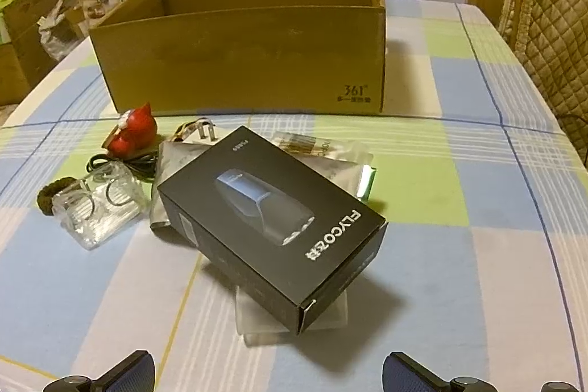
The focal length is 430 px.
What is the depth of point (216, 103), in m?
0.481
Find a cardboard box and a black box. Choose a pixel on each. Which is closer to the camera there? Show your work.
Cardboard box: pixel (292, 35), depth ≈ 39.5 cm
Black box: pixel (276, 228), depth ≈ 24.7 cm
Depths: 24.7 < 39.5
Closer to the camera: black box
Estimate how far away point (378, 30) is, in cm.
37.3
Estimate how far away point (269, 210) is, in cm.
25.4
